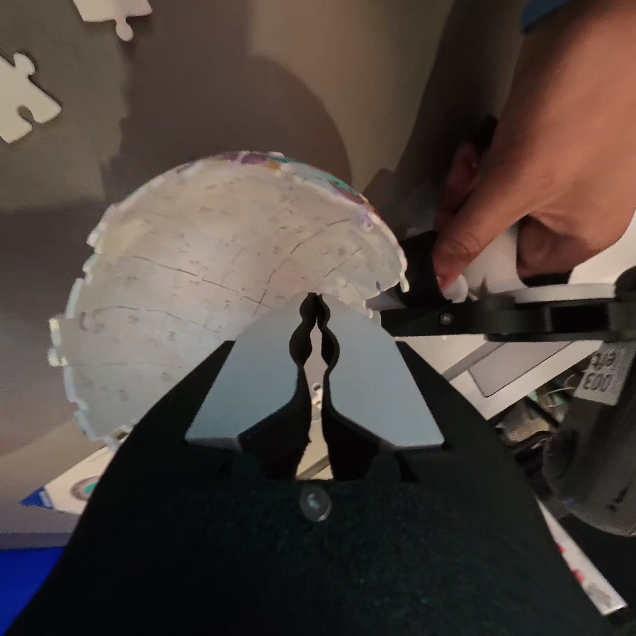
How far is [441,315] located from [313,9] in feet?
0.488

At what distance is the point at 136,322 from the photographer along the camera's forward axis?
0.117 metres

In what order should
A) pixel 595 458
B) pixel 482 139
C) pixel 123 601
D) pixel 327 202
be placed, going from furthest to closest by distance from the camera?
pixel 482 139
pixel 595 458
pixel 327 202
pixel 123 601

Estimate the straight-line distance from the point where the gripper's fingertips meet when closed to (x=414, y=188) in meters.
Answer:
0.104

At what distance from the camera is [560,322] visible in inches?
4.44

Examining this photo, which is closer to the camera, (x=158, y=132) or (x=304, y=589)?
(x=304, y=589)

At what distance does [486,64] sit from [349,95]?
0.267 ft

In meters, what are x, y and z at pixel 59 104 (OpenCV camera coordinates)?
(-0.110, -0.091, 0.113)

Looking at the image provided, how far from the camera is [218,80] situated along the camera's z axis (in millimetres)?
123

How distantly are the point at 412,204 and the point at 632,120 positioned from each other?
3.91 inches

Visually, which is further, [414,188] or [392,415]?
[414,188]

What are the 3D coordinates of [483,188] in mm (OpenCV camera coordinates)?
(74, -58, 120)

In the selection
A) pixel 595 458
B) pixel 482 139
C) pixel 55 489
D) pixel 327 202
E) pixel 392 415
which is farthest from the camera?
pixel 55 489

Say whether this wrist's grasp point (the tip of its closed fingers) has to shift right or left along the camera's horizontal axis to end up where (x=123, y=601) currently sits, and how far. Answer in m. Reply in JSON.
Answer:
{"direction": "left", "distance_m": 0.027}

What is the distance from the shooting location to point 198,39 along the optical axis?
0.374ft

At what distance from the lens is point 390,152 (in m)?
0.160

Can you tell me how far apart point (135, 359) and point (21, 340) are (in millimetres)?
106

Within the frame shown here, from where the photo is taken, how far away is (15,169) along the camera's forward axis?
0.120m

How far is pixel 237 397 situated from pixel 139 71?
0.476ft

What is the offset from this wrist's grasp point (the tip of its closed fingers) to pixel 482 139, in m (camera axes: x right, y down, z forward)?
(0.089, -0.085, 0.000)

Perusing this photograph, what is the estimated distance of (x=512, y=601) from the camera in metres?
0.039

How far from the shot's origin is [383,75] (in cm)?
13.8

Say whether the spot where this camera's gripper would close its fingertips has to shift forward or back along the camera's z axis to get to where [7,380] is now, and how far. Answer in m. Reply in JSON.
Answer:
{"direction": "forward", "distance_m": 0.029}

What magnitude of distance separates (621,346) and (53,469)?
39.2 centimetres

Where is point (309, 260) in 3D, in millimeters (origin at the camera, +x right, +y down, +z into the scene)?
(-5, -31, 144)

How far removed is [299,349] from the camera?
0.317 feet
